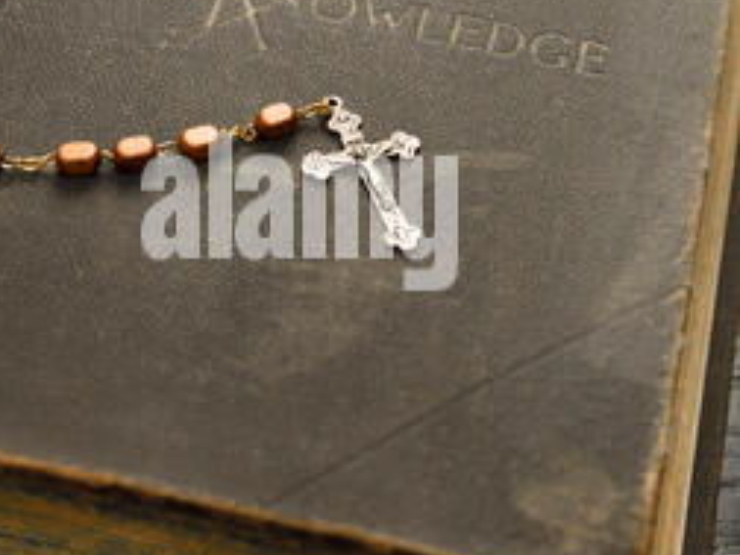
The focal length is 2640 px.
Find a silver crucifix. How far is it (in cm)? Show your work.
Position in the image: (368, 168)
Opposite edges: (330, 101), (415, 245)
Span in pixels = sqrt((415 - 330)**2 + (245 - 101)**2) = 167 px
True span ~ 3.7 cm
Distance from the camera = focal length * true span / span in pixels = 2640 * 3.7 / 167 = 58.5 cm
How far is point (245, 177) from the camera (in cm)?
58.5
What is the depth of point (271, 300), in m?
0.56
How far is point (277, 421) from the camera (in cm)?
54.5
